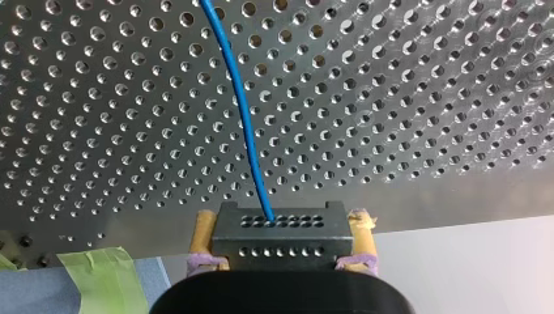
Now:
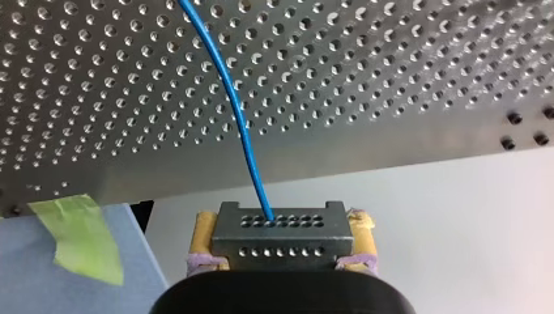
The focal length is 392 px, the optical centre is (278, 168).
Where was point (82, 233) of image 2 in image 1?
[112, 287]
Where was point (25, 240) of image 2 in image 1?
[46, 291]
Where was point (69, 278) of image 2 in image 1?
out of view
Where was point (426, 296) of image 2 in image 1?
out of view
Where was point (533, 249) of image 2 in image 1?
out of view
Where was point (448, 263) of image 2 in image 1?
out of view
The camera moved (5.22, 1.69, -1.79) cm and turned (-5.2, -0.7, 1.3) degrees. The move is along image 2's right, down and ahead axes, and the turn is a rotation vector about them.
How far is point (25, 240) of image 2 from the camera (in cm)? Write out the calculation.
In image 1: (46, 291)
Lens distortion: small
Without the rotation = (46, 291) rotated by (5.2, 0.7, -1.3) degrees = (60, 257)
Parallax in x = 60 - 25 = 35 px
Pixels from centre = 60 - 278 = -218 px
Depth = (focal length · move right - pixels from centre · move ahead) / parallax = (392 · 5.22 - (-218) · (-1.79)) / 35 = (2046.24 - 390.22) / 35 = 1656.02 / 35 = 47.3 cm
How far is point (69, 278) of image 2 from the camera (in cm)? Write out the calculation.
In image 1: out of view, so can't triangulate
Estimated depth ≈ 51.6 cm
